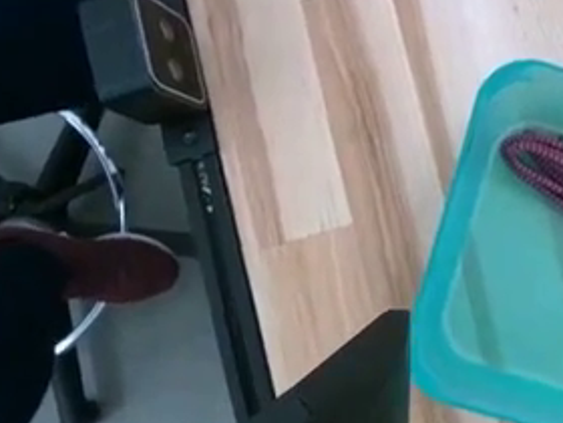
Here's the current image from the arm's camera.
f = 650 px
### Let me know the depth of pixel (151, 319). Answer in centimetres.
125.8 centimetres

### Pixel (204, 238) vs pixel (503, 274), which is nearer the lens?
pixel (503, 274)

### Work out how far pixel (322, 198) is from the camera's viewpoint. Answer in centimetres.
31.3 centimetres

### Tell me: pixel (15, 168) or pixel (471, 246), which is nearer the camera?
pixel (471, 246)

